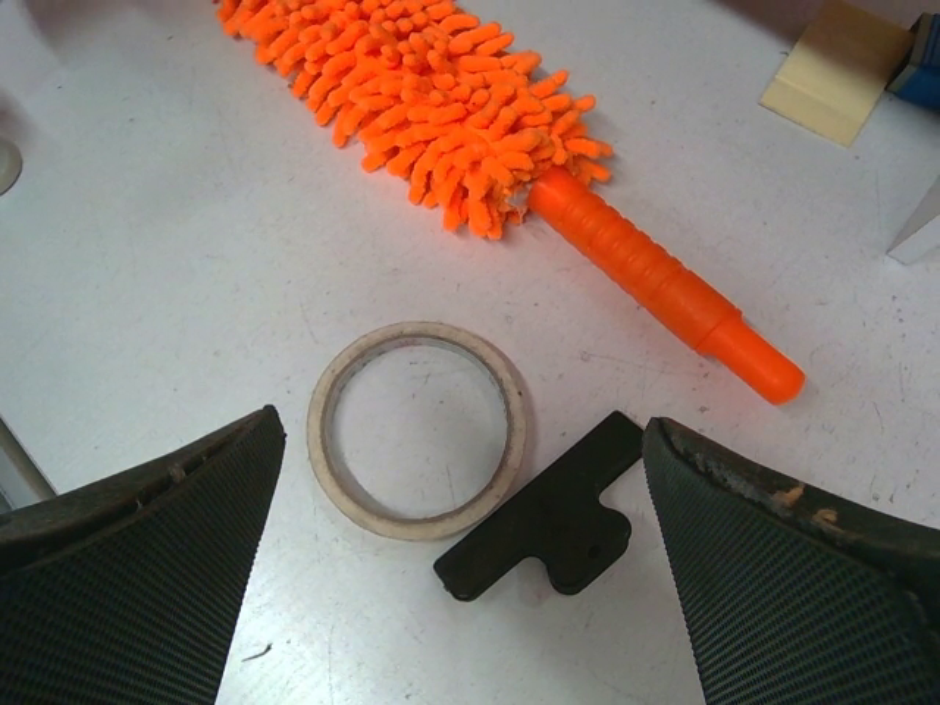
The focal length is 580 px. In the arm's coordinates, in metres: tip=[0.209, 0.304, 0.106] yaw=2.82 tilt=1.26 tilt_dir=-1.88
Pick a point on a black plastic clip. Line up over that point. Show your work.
Black plastic clip: pixel (555, 522)
Spot straight below the gripper: (471, 491)
Offset right in the picture ≈ 0.033 m
Offset up in the picture ≈ -0.013 m
Picture right, in the arm's axes = (cos(yaw), sin(yaw)) = (cos(2.82), sin(2.82)) = (-0.949, 0.316)
Picture up, in the arm's axes = (-sin(yaw), cos(yaw)) = (-0.316, -0.949)
Move = offset right × picture right + offset up × picture up = 0.033 × (-0.949, 0.316) + (-0.013) × (-0.316, -0.949) = (-0.027, 0.023) m
Target = tip + move = (0.209, 0.304) + (-0.027, 0.023) = (0.182, 0.327) m
Length of the move = √((-0.027)² + 0.023²) = 0.035 m
Lined up to begin with (within 0.02 m)? 0.035 ≥ 0.02, so no
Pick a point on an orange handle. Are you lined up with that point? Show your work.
Orange handle: pixel (651, 275)
Spot straight below the gripper: (471, 491)
Offset right in the picture ≈ 0.075 m
Offset up in the picture ≈ 0.083 m
Picture right, in the arm's axes = (cos(yaw), sin(yaw)) = (cos(2.82), sin(2.82)) = (-0.949, 0.316)
Picture up, in the arm's axes = (-sin(yaw), cos(yaw)) = (-0.316, -0.949)
Move = offset right × picture right + offset up × picture up = 0.075 × (-0.949, 0.316) + 0.083 × (-0.316, -0.949) = (-0.097, -0.055) m
Target = tip + move = (0.209, 0.304) + (-0.097, -0.055) = (0.112, 0.249) m
Length of the move = √((-0.097)² + (-0.055)²) = 0.112 m
Lined up (within 0.02 m)? 0.112 ≥ 0.02, so no
